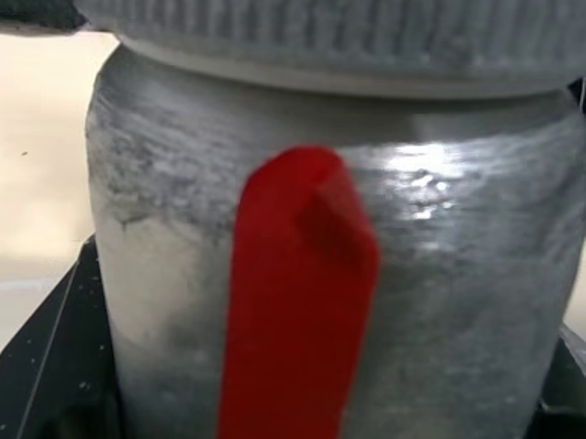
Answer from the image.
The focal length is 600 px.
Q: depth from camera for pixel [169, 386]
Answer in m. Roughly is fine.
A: Around 0.06m
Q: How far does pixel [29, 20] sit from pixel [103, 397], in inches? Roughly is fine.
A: Around 2in
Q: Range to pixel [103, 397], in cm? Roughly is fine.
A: Around 6cm
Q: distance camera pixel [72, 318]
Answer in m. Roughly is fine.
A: Around 0.07m
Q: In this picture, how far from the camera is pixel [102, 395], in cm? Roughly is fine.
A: Around 6cm
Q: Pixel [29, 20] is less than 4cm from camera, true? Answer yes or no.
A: No
